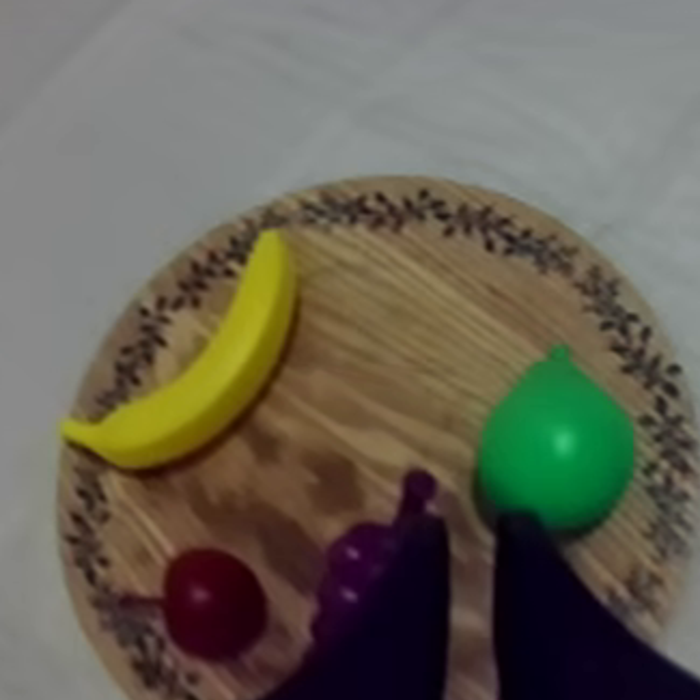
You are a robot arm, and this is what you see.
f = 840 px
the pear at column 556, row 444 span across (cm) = 7
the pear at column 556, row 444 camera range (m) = 0.34
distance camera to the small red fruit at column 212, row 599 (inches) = 14
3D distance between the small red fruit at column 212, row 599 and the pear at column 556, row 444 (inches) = 7
